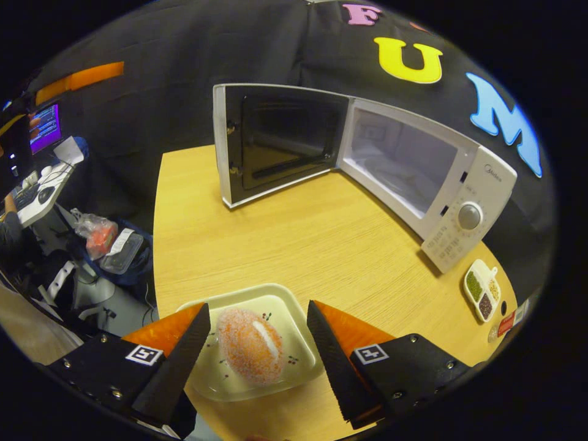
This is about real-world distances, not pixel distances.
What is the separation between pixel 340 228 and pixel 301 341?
22.6cm

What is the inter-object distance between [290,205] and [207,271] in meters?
0.211

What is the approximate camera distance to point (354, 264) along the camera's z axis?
291mm

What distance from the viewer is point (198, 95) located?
0.887 meters

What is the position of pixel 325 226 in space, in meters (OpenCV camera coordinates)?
(0.057, 0.012, 0.348)

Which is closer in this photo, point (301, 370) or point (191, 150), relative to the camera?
point (301, 370)

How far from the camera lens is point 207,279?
0.231m

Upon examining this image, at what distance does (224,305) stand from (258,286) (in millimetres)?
51

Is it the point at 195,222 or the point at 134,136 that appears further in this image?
the point at 134,136

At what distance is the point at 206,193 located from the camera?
0.374 m

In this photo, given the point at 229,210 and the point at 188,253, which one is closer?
the point at 188,253

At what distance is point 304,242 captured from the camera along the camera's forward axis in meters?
0.312

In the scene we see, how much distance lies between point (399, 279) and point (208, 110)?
1341mm

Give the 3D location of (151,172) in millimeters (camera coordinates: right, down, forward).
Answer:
(-828, -339, 905)

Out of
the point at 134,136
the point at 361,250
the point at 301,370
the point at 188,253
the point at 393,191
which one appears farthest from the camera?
the point at 134,136

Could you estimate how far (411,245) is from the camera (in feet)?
1.119

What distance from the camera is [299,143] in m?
0.368

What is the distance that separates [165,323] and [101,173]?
1.200m

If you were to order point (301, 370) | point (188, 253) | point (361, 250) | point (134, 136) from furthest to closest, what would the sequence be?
point (134, 136) → point (361, 250) → point (188, 253) → point (301, 370)

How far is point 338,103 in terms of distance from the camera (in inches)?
14.04

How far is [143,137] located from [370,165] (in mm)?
1153

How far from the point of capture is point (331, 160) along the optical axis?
48.5 centimetres

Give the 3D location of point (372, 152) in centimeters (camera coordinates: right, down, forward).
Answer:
(20.3, -19.0, 43.7)
